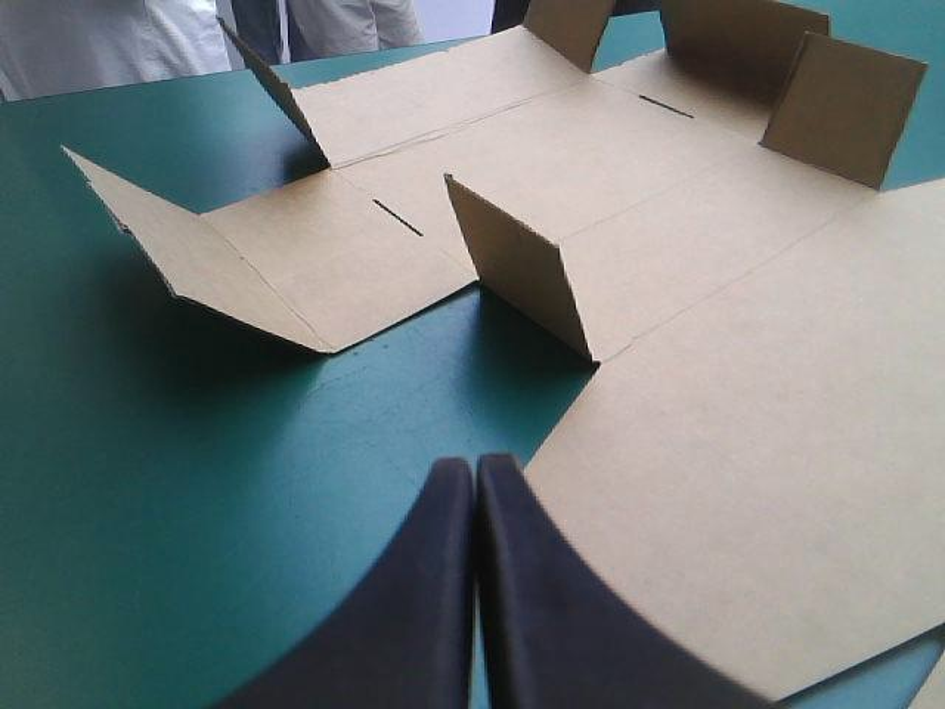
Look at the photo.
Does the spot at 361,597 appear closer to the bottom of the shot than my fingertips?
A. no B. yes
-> B.
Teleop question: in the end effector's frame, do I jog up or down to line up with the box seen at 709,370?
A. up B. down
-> B.
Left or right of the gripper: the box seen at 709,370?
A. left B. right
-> B.
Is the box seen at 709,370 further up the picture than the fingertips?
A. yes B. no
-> A.
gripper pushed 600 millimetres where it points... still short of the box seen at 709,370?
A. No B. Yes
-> A.
